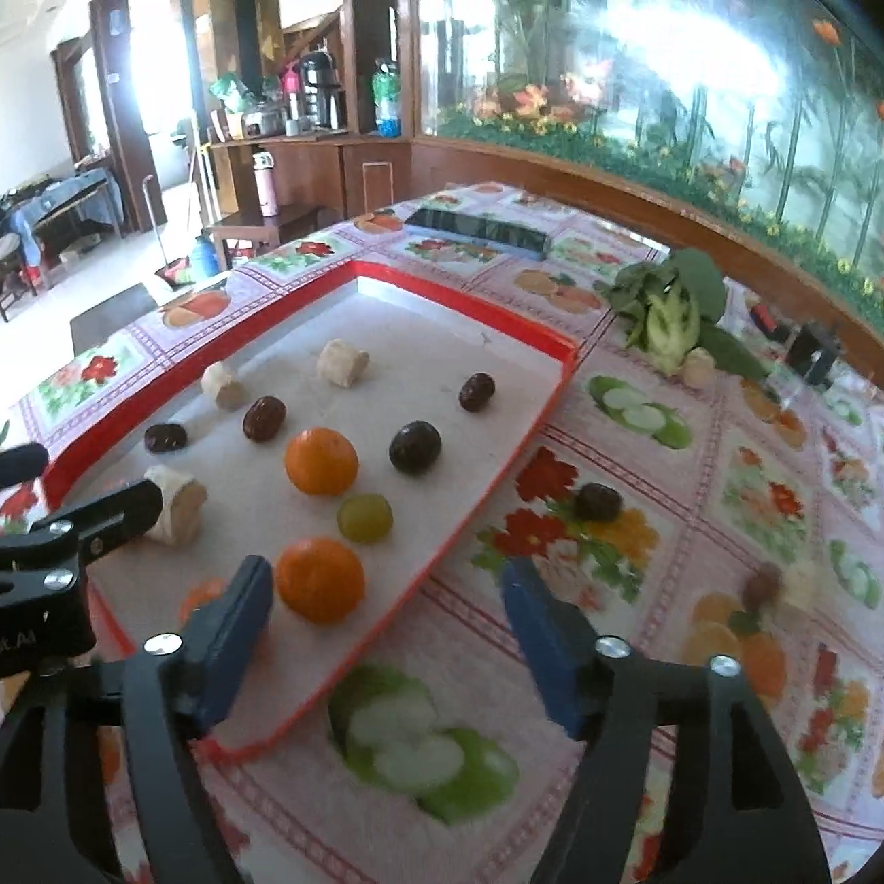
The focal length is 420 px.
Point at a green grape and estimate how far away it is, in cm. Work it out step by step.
Pixel: (364, 517)
Edges: (336, 519), (394, 519)
Span in pixels = 394 - 336 = 58 px
Real span ≈ 2.7 cm
Distance = focal length * real span / span in pixels = 420 * 2.7 / 58 = 19.6 cm
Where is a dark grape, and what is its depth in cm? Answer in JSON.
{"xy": [415, 446], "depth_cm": 20.6}
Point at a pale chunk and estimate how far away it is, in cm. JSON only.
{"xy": [700, 366], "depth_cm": 24.5}
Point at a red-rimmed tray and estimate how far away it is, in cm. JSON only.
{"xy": [564, 375], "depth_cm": 23.8}
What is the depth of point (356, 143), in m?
1.13
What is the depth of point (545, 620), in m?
0.08
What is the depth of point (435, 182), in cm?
118.9
